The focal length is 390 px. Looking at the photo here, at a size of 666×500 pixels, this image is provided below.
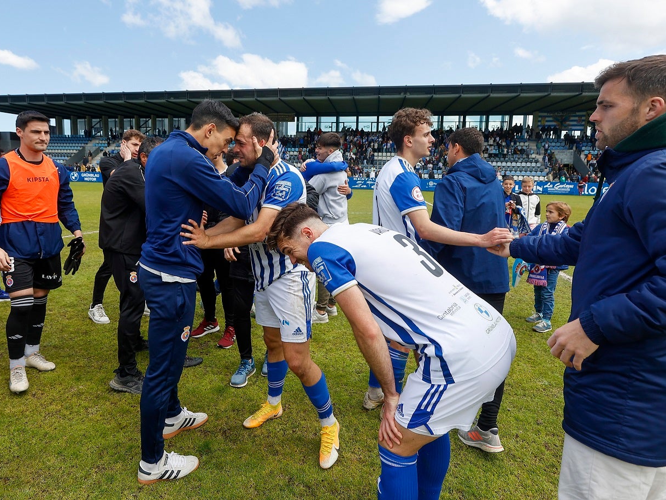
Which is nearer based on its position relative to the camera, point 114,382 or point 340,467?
point 340,467

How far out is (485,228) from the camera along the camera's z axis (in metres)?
3.05

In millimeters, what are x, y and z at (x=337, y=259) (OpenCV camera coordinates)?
(21, 41, 1794)

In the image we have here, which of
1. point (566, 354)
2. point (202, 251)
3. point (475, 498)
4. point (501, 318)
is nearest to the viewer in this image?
point (566, 354)

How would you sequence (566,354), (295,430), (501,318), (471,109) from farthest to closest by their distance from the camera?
(471,109), (295,430), (501,318), (566,354)

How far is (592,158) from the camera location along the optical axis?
34896 millimetres

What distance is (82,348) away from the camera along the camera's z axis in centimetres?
479

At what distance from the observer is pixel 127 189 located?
398 centimetres

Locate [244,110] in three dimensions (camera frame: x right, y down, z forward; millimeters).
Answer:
(-9675, -15291, 42771)

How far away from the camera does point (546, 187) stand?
97.7 ft

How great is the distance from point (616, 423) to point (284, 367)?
2.50 m

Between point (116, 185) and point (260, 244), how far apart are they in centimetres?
188

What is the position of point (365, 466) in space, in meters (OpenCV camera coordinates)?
(0.24, 1.63, 2.92)

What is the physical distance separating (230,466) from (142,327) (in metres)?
3.22

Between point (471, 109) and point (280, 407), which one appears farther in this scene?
point (471, 109)

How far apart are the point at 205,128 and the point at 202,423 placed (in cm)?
248

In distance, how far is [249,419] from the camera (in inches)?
134

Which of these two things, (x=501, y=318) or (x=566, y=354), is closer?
(x=566, y=354)

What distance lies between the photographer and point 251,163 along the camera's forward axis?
3.31 meters

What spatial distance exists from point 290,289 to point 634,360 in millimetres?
2322

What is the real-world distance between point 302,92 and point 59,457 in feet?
126

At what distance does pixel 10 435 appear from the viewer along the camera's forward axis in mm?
3226

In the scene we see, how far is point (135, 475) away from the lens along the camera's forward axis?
283 cm
